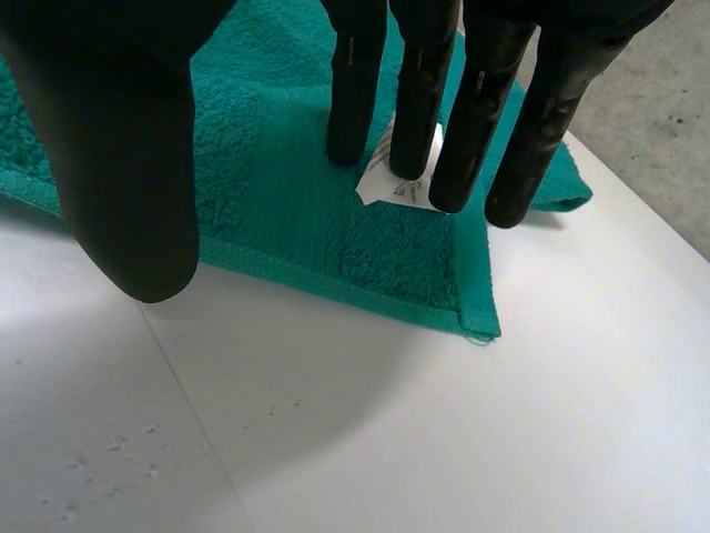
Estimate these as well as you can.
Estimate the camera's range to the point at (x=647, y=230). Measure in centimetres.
Approximately 43.1 cm.
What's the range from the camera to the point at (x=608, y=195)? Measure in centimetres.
Depth: 43.7 cm.
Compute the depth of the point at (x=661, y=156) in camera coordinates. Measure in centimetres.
Maybe 47.4 cm.
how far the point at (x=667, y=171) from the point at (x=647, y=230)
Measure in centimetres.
About 9.5 cm.
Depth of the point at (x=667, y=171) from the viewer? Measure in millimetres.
Roughly 473 mm.
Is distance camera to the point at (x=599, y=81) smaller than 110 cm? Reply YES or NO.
YES
